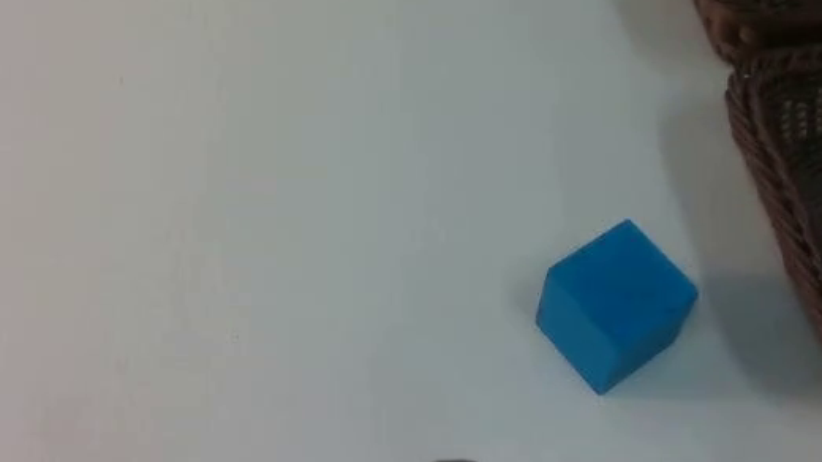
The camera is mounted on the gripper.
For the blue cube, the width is 67 millimeters.
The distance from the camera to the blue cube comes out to 416 millimeters.
